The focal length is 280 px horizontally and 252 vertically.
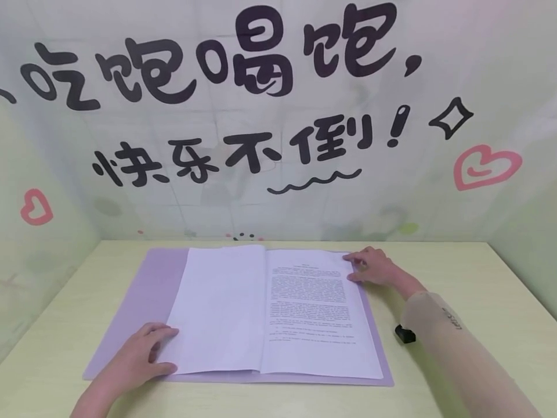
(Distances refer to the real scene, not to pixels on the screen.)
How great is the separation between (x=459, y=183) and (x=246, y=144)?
0.456 m

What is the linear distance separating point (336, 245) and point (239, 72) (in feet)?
1.580

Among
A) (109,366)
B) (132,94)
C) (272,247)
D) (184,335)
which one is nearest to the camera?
(109,366)

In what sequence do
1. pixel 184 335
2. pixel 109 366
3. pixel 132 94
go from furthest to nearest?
pixel 184 335, pixel 132 94, pixel 109 366

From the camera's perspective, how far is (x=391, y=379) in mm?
455

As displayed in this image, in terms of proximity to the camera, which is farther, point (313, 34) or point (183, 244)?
point (183, 244)

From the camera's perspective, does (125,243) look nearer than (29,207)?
No

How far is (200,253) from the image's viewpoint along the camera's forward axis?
66.0 centimetres

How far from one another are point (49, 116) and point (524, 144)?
880mm

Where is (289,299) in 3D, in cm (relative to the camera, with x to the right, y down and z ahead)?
(2.1, 20.3, 56.4)

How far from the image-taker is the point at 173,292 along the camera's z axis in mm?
584

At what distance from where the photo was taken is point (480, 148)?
55.5 centimetres

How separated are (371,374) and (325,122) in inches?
18.79

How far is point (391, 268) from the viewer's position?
53.0 centimetres

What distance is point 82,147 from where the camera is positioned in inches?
21.19

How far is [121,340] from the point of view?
50.7cm

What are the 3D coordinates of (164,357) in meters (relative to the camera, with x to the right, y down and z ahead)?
(-0.199, 0.287, 0.482)

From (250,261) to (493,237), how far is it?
1.905 feet

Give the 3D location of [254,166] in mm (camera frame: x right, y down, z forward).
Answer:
(-49, -95, 567)

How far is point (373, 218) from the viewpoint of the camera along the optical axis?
0.674 metres

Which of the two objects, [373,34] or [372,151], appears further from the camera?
[372,151]

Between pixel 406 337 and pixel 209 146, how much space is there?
0.519 metres

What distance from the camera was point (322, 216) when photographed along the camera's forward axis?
0.672 meters
